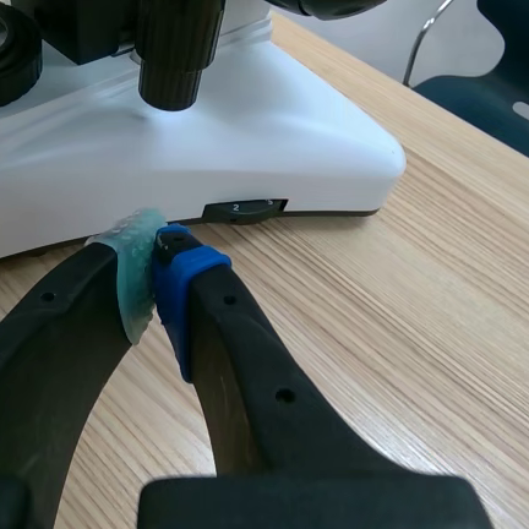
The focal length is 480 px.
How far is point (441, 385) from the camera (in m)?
0.209
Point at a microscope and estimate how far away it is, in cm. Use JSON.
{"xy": [314, 138], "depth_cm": 22.7}
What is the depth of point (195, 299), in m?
0.095
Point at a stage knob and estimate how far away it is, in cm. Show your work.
Position in the image: (173, 41)
Opposite edges: (138, 19), (219, 29)
Span in pixels = √((219 − 138)² + (29 − 19)²) = 82 px
True span ≈ 2.5 cm
Distance = focal length × true span / span in pixels = 480 × 2.5 / 82 = 14.6 cm
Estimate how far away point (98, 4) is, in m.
0.176
